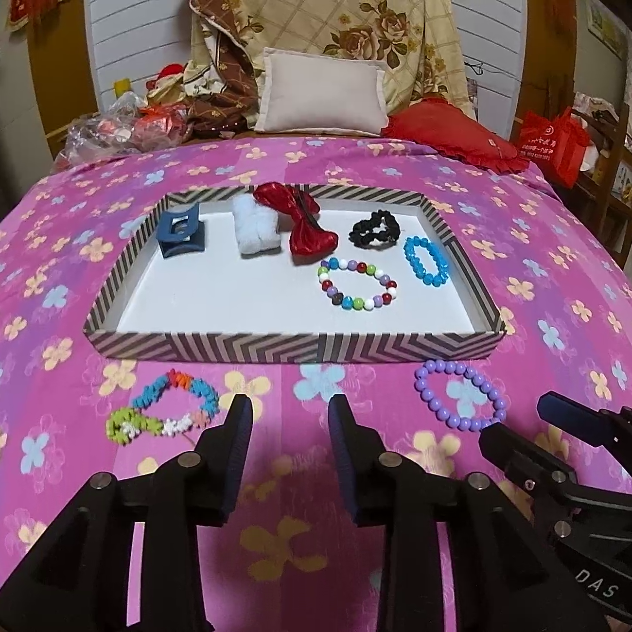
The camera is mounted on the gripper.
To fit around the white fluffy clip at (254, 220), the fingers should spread 43 mm.
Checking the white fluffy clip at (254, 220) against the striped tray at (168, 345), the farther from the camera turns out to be the white fluffy clip.
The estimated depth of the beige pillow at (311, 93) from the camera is 701 mm.
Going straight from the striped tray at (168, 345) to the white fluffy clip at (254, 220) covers 151 mm.
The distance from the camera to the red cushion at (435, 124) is 596 mm.
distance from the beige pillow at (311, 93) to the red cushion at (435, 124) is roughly 380 mm
